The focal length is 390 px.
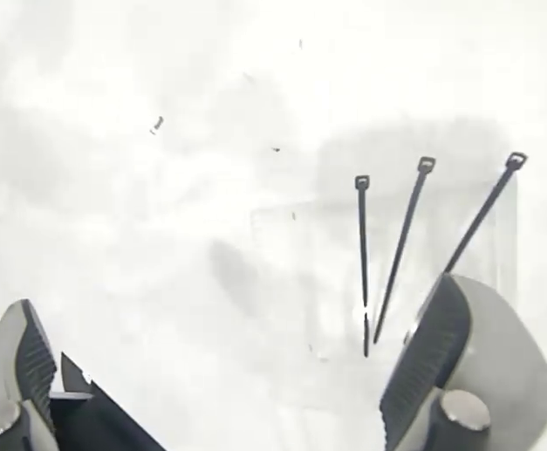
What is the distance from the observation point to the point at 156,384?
25.8 centimetres

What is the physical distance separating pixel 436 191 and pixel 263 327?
11.1cm

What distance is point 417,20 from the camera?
177mm

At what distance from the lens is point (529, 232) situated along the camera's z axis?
170 millimetres

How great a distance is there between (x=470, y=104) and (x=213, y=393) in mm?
206

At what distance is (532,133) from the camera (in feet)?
0.546

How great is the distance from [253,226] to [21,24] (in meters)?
0.215

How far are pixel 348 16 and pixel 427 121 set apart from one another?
2.25 inches

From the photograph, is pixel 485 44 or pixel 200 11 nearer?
pixel 485 44

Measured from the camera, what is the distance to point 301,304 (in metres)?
0.209

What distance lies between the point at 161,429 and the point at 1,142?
0.831 feet

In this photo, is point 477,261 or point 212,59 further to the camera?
point 212,59

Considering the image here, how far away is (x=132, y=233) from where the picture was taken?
24.8 cm

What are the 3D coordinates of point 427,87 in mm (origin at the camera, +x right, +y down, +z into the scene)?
(60, -54, 178)

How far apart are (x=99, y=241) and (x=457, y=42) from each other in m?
0.227

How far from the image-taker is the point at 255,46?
203 mm

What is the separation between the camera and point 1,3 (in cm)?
26.6

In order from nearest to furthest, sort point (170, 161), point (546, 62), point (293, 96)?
point (546, 62) → point (293, 96) → point (170, 161)

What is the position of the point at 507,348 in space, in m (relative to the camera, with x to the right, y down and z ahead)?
(0.045, 0.025, 0.080)

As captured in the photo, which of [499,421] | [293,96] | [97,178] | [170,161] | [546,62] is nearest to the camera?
[499,421]

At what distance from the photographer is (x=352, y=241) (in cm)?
19.5

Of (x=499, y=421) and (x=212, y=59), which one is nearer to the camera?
(x=499, y=421)

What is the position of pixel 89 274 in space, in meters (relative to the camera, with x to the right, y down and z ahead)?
(-0.138, 0.038, 0.270)
